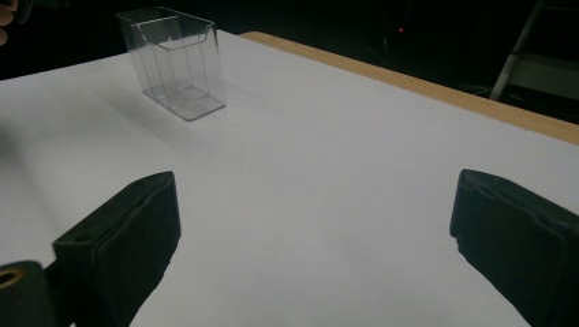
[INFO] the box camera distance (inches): 12
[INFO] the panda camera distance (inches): not in view
